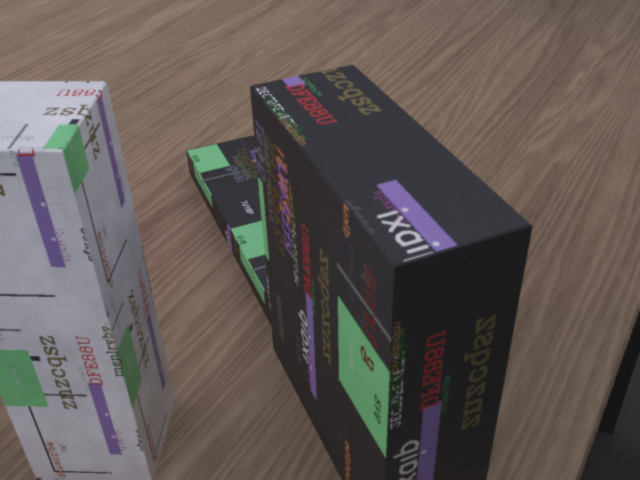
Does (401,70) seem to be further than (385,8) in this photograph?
No

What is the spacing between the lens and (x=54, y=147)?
0.299m

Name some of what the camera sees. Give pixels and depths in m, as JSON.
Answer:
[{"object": "box", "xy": [384, 279], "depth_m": 0.287}]

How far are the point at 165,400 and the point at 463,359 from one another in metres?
0.211

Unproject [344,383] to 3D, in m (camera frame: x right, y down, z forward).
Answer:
(0.012, 0.072, 0.374)

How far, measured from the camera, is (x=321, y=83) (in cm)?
39.5

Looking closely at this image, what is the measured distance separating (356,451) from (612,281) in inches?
10.97

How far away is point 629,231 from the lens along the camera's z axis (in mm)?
611

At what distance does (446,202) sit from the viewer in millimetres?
305

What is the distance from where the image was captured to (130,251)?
38.5 centimetres

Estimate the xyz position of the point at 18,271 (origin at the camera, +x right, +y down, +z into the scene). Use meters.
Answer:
(-0.136, 0.014, 0.337)

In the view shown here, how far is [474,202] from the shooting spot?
11.99 inches

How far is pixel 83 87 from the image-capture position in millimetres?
341

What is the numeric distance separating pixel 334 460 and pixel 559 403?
149 mm

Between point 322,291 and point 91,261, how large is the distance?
0.360 ft

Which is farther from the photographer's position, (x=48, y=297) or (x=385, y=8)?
(x=385, y=8)

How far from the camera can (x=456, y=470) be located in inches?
14.75

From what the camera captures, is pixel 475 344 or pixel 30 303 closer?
pixel 475 344
